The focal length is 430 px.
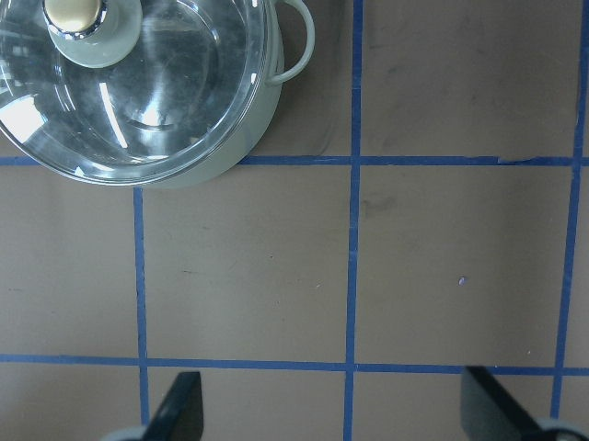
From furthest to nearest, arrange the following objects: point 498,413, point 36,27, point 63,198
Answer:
point 63,198
point 36,27
point 498,413

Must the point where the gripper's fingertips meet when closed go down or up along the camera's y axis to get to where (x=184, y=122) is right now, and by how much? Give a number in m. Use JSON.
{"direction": "up", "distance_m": 0.146}

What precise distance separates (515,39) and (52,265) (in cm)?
57.0

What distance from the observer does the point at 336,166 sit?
1.530 feet

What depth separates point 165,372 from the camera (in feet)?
1.658

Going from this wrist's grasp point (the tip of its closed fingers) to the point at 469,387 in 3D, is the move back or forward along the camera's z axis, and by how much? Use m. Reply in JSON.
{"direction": "back", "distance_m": 0.022}

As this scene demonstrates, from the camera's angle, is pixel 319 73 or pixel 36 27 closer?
pixel 36 27

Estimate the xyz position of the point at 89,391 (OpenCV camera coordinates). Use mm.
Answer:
(-255, 211, 513)

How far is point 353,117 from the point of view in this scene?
45.9cm

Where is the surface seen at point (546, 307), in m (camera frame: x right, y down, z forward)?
(0.276, 0.101, 0.476)

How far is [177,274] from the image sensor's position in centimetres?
48.9

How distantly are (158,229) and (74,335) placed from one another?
0.169 metres

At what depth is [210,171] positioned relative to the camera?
15.14 inches

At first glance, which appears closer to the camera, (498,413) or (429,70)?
(498,413)

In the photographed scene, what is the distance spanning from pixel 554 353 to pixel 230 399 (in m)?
0.378

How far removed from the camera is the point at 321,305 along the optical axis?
0.487 m

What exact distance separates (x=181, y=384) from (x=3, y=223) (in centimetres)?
47.3

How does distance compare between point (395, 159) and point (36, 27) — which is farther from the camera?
point (395, 159)

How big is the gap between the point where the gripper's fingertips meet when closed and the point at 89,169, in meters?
0.277

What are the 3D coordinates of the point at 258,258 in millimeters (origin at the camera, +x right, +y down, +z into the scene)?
(-48, 47, 483)

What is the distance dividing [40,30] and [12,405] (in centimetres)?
44.3

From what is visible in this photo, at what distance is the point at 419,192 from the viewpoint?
1.528 feet

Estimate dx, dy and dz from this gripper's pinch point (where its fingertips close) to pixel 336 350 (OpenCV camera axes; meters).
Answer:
(0.031, 0.094, 0.333)

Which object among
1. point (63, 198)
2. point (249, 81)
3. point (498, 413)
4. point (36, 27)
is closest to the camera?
point (498, 413)

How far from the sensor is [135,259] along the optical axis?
0.489 m

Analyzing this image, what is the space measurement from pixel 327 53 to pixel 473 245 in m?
0.263

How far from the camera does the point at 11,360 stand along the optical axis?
20.15 inches
